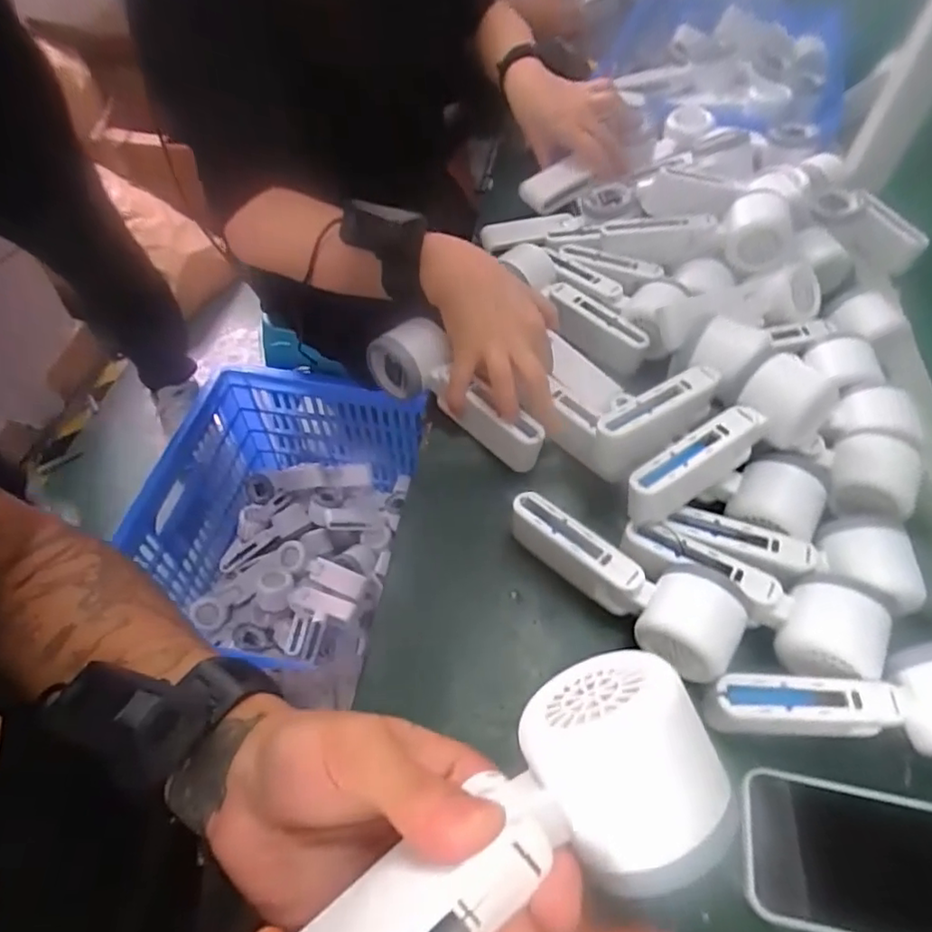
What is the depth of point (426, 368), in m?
0.476
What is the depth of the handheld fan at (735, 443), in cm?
41.8
